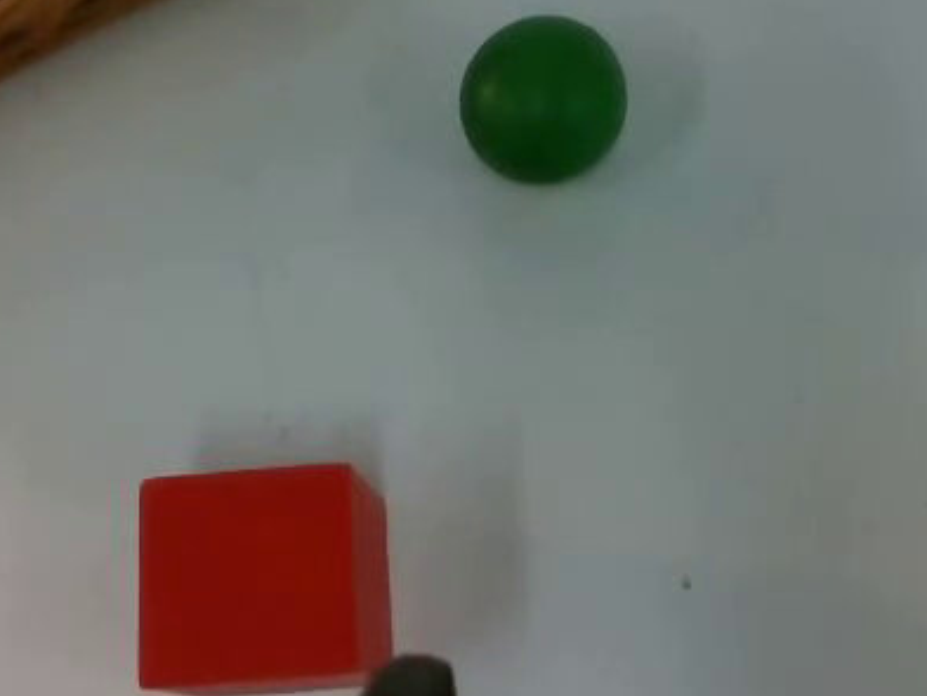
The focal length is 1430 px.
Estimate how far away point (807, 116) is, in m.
0.39
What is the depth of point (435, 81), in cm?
40.4
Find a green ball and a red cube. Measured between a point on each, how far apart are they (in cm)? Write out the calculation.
Green ball: pixel (543, 102), depth: about 35.9 cm
Red cube: pixel (265, 579), depth: about 31.7 cm
Offset across the image: about 12.9 cm
Depth offset = 35.9 - 31.7 = 4.2 cm
Distance = sqrt(offset across the image^2 + depth offset^2) = sqrt(12.9^2 + 4.2^2) = 13.6 cm
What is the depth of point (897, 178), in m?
0.39
